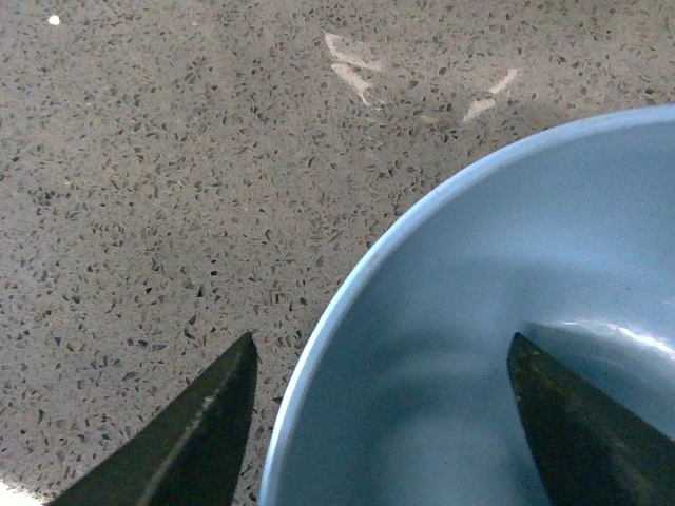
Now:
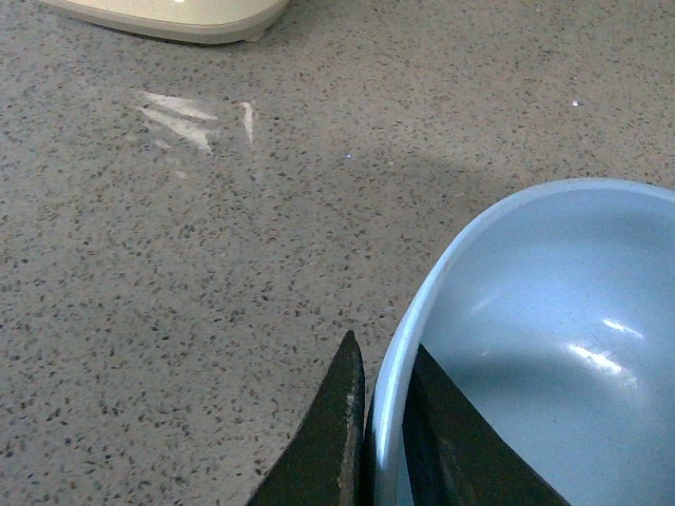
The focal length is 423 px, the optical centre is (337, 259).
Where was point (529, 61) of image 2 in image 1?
out of view
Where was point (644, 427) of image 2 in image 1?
out of view
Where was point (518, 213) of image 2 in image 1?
moved
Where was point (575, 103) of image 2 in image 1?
out of view
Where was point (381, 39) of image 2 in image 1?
out of view
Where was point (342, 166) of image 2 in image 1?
out of view
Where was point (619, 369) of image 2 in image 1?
out of view
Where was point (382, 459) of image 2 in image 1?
moved
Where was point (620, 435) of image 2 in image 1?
out of view
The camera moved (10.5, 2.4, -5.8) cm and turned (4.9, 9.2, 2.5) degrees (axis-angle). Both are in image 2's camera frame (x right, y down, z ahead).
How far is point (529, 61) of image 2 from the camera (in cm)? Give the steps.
Same point in image 1: out of view, so can't triangulate
Depth by eye ~ 24.1 cm
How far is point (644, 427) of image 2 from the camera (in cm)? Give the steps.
Same point in image 1: out of view, so can't triangulate
Depth by eye ~ 12.9 cm
